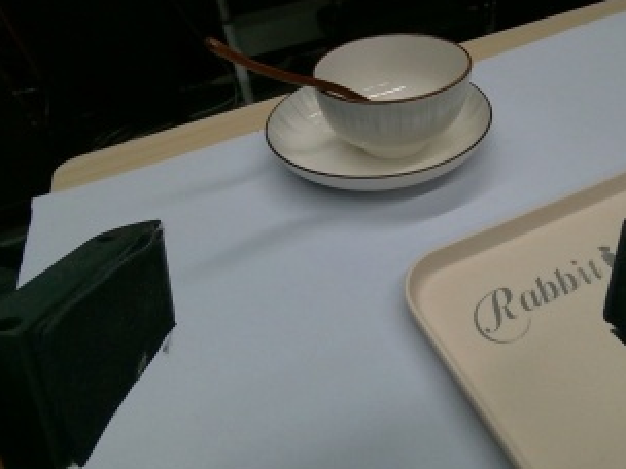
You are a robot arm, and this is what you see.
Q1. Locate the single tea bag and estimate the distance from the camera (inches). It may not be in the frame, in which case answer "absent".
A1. absent

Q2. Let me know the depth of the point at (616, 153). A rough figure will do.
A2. It's roughly 13 inches from the lens.

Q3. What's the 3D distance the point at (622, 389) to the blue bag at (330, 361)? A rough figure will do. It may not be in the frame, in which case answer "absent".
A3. absent

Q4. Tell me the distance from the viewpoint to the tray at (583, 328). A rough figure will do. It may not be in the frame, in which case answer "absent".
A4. 9 inches.

